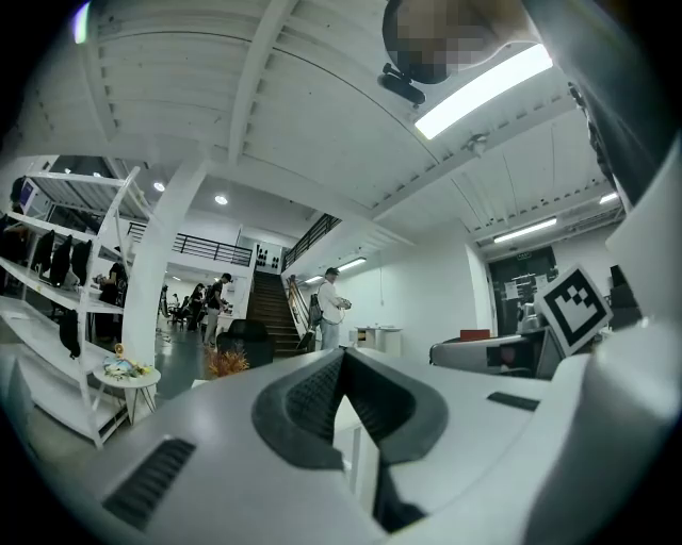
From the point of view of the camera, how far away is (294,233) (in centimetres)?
724.0

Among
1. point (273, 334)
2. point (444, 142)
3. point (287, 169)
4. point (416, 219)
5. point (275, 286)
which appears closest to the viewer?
point (444, 142)

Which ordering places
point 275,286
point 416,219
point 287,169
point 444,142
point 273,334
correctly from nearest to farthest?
point 444,142 < point 287,169 < point 416,219 < point 273,334 < point 275,286

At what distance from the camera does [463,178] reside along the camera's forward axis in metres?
1.644

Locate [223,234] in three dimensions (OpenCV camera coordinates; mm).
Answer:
(-4987, -1597, 5764)

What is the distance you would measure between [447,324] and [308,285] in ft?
15.641

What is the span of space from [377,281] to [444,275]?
5.436ft

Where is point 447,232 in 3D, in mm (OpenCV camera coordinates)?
(1994, -760, 2682)

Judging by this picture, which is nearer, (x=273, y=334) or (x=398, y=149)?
(x=398, y=149)

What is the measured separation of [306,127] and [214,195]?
19.675 feet

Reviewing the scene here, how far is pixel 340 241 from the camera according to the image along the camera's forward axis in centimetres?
323.6

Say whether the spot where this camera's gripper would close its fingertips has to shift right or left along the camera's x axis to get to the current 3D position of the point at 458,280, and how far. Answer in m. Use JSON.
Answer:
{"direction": "right", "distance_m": 1.987}

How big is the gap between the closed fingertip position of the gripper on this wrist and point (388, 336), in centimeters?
308.7

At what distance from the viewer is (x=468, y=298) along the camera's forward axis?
2.199 meters

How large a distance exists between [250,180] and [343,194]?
125.4 centimetres

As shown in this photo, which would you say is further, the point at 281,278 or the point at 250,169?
the point at 281,278

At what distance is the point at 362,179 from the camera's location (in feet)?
6.288

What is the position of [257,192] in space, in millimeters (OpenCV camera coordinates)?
(-3168, -3026, 5245)

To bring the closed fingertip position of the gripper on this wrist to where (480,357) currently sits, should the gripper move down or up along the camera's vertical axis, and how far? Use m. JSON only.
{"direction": "down", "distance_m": 0.022}

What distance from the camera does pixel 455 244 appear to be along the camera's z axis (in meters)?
2.518

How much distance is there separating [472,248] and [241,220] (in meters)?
8.037

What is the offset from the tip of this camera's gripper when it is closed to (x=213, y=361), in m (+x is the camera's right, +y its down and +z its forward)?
(-0.626, 0.377, 0.483)

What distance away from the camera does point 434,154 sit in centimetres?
141.8

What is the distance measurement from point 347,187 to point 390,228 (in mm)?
1089

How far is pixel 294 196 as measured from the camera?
1.897m

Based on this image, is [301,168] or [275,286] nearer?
[301,168]

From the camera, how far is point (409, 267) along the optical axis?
3261 mm
